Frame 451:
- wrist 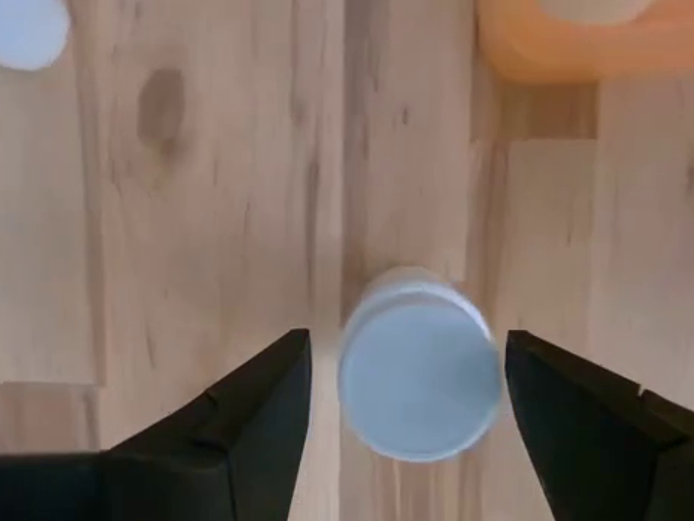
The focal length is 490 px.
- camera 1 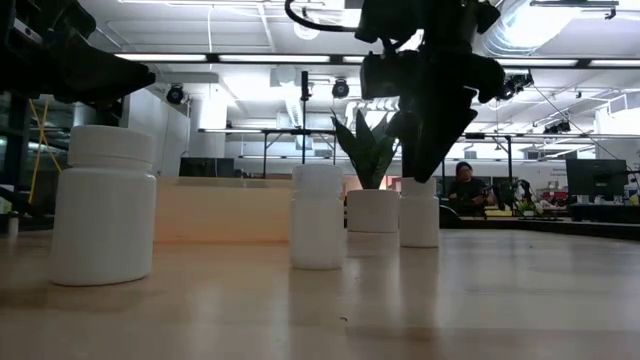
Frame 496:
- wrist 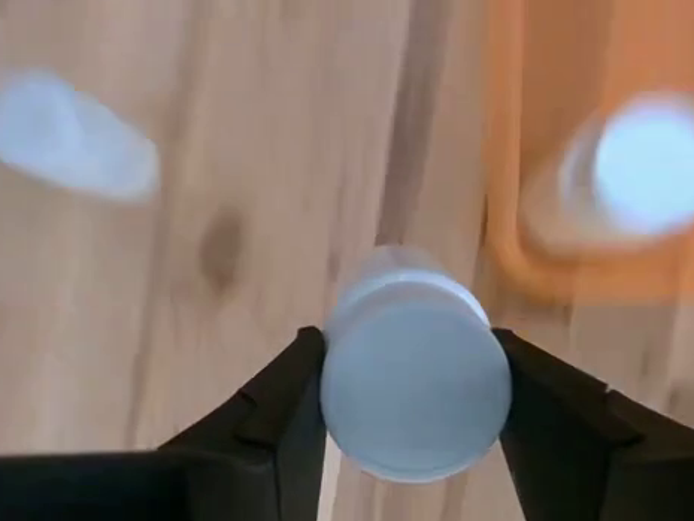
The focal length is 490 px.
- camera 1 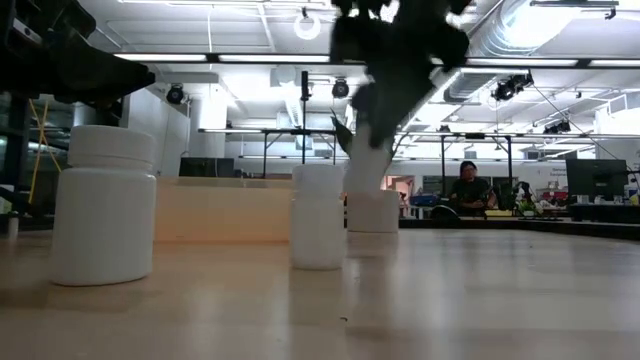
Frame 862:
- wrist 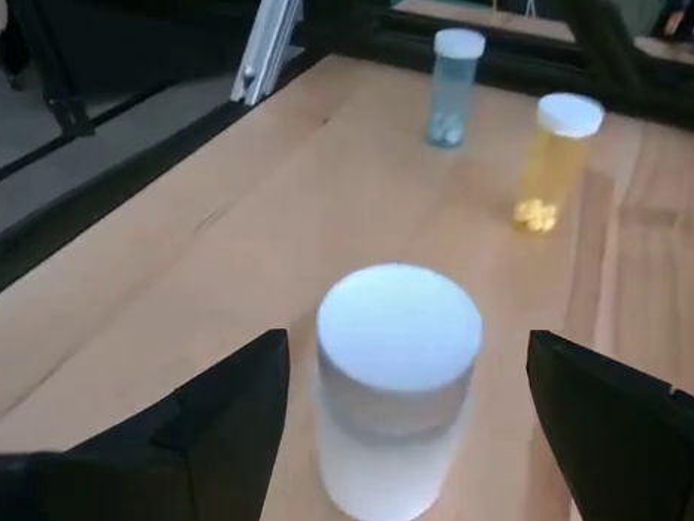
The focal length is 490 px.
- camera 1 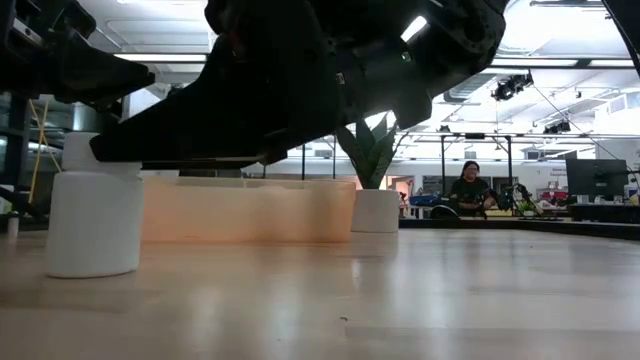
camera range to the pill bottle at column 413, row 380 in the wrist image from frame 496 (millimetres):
85
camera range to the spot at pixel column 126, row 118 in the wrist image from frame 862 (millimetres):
1830
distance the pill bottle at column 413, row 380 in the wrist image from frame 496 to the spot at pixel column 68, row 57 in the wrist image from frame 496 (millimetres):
226
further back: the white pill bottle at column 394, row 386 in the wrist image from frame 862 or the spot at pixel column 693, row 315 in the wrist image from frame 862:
spot at pixel column 693, row 315 in the wrist image from frame 862
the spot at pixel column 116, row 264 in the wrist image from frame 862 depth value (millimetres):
215
